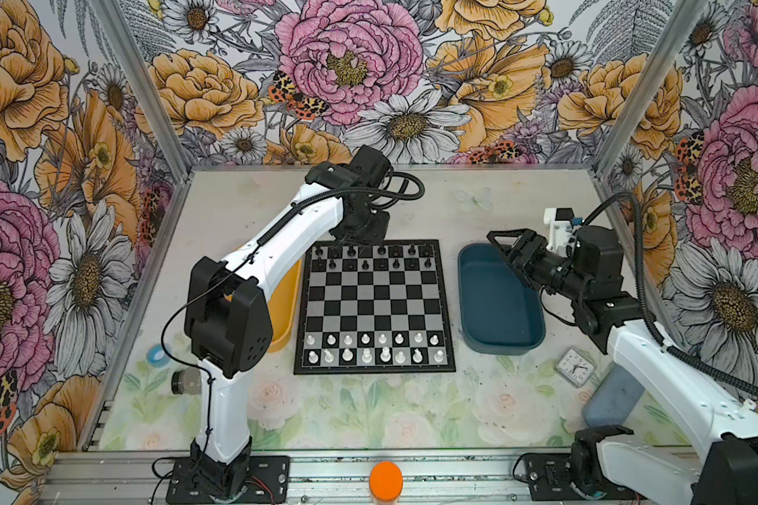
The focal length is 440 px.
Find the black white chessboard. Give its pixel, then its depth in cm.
(372, 306), 94.7 cm
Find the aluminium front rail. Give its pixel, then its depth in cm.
(83, 481), 76.9 cm
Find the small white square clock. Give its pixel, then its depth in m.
(574, 366), 0.863 m
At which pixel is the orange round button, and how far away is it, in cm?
(385, 480), 67.0 cm
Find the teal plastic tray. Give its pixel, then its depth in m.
(501, 313), 0.932 m
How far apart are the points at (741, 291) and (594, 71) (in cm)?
55.9
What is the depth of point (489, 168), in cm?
128.3
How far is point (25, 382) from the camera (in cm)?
71.2
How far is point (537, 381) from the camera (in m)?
0.865
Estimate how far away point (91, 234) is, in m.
0.883
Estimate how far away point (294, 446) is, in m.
0.791
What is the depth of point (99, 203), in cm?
90.4
